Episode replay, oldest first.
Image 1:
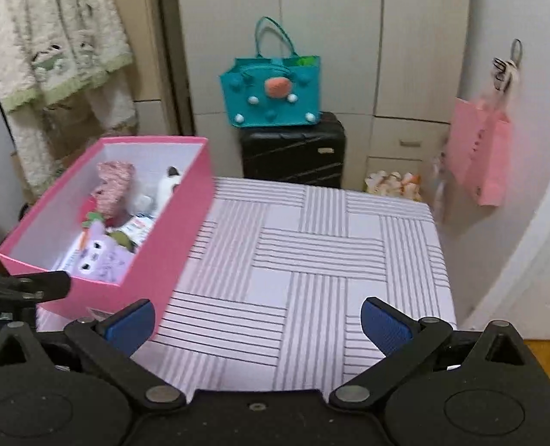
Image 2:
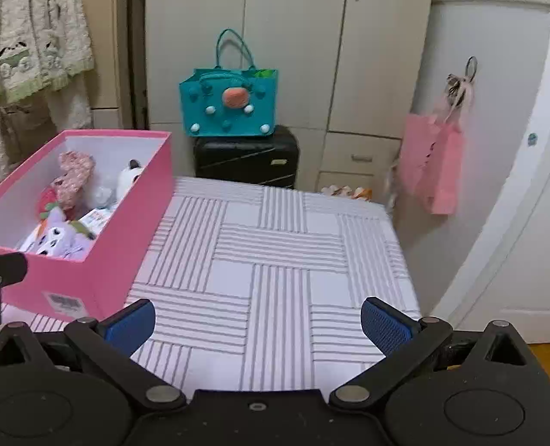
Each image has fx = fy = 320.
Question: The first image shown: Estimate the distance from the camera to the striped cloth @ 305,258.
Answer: Approximately 0.422 metres

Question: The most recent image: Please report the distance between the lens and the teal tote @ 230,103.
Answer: Approximately 0.896 metres

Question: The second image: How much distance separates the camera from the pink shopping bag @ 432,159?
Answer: Approximately 0.890 metres

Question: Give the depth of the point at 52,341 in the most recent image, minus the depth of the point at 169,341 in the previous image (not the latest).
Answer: -0.253 metres

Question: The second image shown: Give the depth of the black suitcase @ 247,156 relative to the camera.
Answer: Approximately 1.002 metres

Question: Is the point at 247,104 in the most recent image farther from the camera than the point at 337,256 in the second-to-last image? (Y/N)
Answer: Y

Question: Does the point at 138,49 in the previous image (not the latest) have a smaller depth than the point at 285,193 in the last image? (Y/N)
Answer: N

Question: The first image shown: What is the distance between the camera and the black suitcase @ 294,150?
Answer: Approximately 0.997 metres

